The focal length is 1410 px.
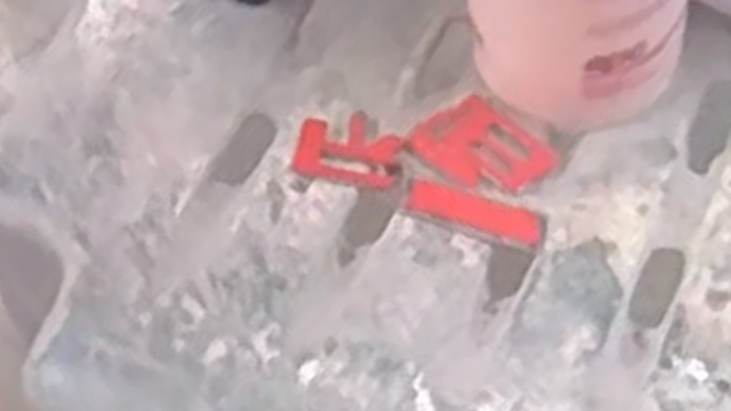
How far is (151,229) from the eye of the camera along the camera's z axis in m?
0.488

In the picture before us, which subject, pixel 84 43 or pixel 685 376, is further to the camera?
pixel 84 43

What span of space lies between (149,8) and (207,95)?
0.043m

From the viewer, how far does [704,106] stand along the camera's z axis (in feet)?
1.694

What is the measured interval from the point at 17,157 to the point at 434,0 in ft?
0.555

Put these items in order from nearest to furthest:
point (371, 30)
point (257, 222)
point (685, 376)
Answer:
point (685, 376) → point (257, 222) → point (371, 30)

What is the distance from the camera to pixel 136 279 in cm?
47.6

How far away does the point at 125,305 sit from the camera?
0.470 meters

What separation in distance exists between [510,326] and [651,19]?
0.373 feet

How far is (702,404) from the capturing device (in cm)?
43.9

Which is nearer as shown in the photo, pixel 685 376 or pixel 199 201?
pixel 685 376

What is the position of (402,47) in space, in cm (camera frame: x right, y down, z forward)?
(1.4, -6.1, 54.2)

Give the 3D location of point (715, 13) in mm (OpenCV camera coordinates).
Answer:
(135, -74, 537)

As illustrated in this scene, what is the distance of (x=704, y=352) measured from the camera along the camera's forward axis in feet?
1.483

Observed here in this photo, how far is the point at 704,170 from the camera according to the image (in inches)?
19.66

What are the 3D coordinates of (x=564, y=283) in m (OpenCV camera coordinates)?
(0.068, 0.027, 0.477)

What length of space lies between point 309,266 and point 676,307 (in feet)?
0.408

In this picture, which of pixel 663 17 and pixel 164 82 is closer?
pixel 663 17

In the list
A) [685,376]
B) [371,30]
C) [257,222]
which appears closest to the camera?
[685,376]

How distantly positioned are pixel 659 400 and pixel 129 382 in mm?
169

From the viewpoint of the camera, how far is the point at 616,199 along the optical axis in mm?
496

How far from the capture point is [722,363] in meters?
0.448
